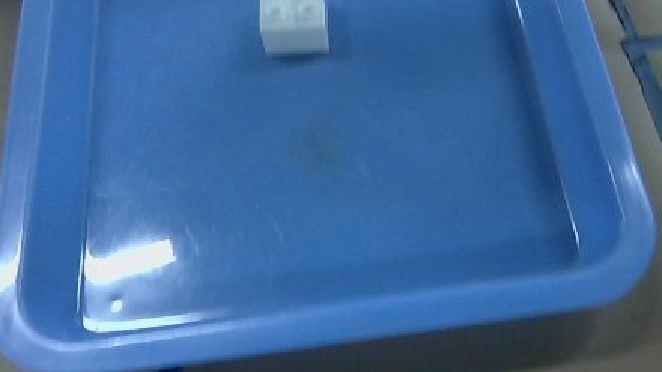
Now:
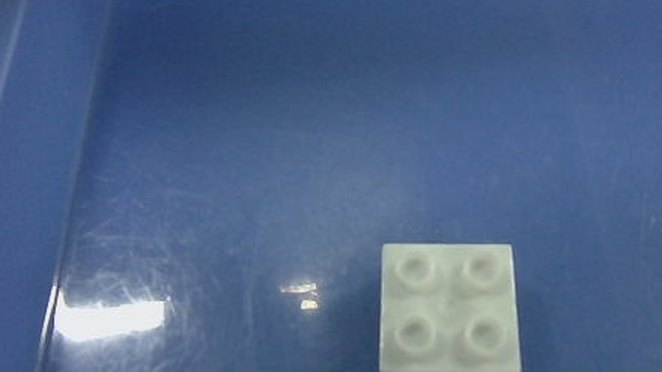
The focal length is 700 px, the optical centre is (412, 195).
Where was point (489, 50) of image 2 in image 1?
out of view
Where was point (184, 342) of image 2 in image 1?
[166, 42]
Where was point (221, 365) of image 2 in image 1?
[186, 50]
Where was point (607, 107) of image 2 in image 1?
out of view
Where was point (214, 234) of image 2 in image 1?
out of view
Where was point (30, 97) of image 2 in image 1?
out of view
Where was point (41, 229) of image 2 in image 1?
out of view
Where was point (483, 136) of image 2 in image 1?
out of view
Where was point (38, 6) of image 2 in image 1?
out of view
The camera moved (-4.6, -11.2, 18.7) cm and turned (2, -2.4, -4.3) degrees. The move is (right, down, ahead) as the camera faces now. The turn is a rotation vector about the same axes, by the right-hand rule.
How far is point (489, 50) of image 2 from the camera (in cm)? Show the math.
Same point in image 1: out of view, so can't triangulate
Estimated depth: about 22.6 cm
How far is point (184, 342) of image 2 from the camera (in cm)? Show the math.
Same point in image 1: (166, 42)
Lens distortion: small
Corrected for the turn = (166, 42) rotated by (-2, 2.4, 4.3) degrees = (211, 53)
Disparity in y = 53 - 342 = -289 px
Pixels from centre = 53 - 195 = -142 px
Depth = (focal length * move down - pixels from centre * move ahead) / disparity = (700 * (-11.2) - (-142) * 18.7) / (-289) = (-7840 - (-2655.4)) / (-289) = -5184.6 / (-289) = 17.9 cm
